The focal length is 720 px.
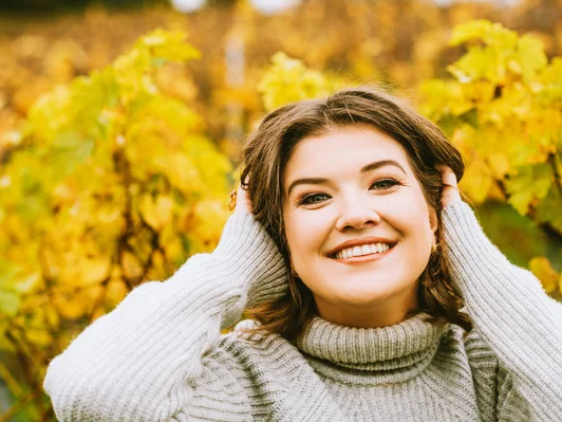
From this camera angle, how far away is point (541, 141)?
1885mm

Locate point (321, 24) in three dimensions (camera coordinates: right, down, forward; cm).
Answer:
(39, -176, 686)

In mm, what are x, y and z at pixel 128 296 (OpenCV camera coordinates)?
(-343, 192, 1629)

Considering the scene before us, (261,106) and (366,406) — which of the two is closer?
(366,406)

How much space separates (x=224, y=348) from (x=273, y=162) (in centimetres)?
46

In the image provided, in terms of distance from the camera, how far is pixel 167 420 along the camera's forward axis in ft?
4.76

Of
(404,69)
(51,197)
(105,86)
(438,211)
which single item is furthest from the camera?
(404,69)

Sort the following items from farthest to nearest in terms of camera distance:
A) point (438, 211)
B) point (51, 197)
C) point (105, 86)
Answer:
point (51, 197) > point (105, 86) > point (438, 211)

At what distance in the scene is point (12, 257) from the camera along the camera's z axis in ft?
9.66

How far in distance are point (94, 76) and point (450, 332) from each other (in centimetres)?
125

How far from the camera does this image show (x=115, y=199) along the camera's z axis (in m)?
2.38

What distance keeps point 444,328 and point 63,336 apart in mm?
1676

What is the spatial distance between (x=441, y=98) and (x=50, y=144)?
4.06 feet

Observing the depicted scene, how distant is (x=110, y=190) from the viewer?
2.39 metres

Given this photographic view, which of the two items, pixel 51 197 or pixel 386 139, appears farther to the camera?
pixel 51 197

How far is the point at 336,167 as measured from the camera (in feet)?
5.40

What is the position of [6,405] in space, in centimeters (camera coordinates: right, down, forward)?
(-132, 94, 349)

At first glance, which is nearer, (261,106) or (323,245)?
(323,245)

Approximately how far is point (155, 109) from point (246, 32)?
16.9ft

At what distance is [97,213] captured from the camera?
95.1 inches

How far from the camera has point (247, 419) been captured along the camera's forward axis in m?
1.61

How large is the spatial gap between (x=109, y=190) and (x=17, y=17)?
17.1m

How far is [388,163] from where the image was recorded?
1662 millimetres
